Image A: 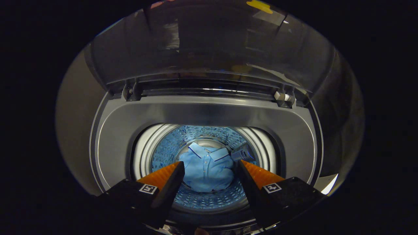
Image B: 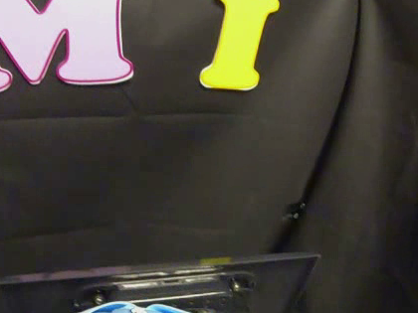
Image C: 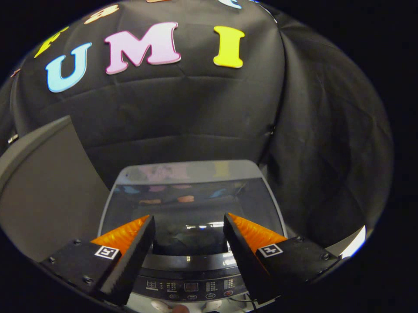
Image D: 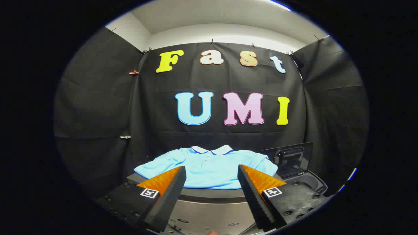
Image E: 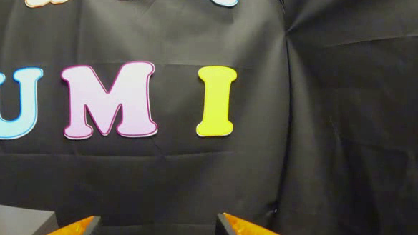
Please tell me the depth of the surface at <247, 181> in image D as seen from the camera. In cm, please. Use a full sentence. The camera depth at the surface at <247, 181> in image D is 8.8 centimetres.
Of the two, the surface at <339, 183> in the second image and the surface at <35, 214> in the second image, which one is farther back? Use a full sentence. Of the surface at <339, 183> in the second image and the surface at <35, 214> in the second image, the one farther from the camera is the surface at <339, 183> in the second image.
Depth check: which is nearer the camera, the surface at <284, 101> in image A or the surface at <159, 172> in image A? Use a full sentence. Comparing how far the surface at <284, 101> in image A and the surface at <159, 172> in image A are from the camera, the nearer is the surface at <159, 172> in image A.
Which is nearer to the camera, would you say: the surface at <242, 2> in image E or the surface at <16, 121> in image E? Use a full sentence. The nearer to the camera, of the surface at <242, 2> in image E and the surface at <16, 121> in image E, is the surface at <16, 121> in image E.
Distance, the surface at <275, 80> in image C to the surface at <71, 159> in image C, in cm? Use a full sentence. The surface at <71, 159> in image C lies at a distance from the surface at <275, 80> in image C of about 92.4 centimetres.
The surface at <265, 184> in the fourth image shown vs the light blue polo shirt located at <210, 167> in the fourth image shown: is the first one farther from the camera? No.
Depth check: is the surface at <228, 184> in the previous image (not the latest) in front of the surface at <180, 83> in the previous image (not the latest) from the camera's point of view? Yes.
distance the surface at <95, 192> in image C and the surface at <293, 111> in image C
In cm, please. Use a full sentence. distance from the surface at <95, 192> in image C to the surface at <293, 111> in image C is roughly 89.8 centimetres
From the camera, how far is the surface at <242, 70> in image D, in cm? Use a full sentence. The camera depth at the surface at <242, 70> in image D is 93.0 centimetres.
